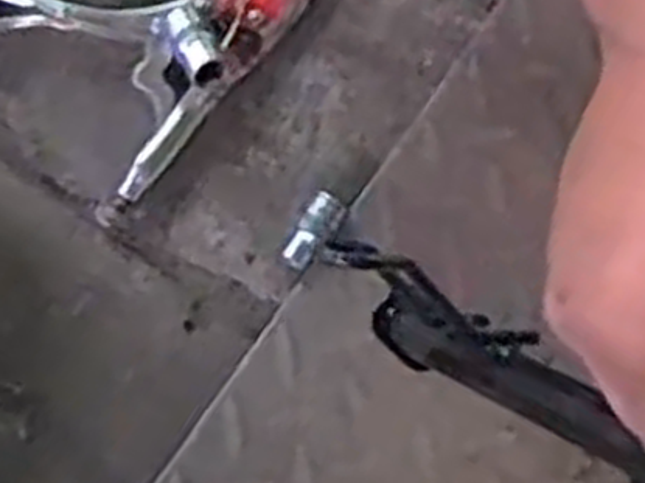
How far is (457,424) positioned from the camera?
0.607 meters

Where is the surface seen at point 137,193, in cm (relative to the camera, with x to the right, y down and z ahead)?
(-9.3, -2.5, 62.1)

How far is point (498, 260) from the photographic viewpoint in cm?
62.5

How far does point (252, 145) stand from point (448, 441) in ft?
0.596

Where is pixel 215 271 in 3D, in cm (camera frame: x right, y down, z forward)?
(-5.4, 1.5, 62.6)

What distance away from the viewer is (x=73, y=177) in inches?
24.87

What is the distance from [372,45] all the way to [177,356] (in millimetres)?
192

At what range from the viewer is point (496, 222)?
24.75 inches

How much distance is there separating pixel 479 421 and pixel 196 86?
0.222 m

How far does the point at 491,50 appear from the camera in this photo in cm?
63.9

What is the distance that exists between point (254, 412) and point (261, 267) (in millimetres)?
73

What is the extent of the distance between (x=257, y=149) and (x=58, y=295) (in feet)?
0.408

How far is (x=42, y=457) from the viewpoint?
60.7cm

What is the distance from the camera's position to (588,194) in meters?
0.290

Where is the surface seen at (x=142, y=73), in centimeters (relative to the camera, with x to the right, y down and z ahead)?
(-9.2, -8.7, 62.6)

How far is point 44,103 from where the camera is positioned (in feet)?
2.076

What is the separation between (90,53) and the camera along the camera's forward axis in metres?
0.630

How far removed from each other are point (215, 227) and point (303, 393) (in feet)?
0.316
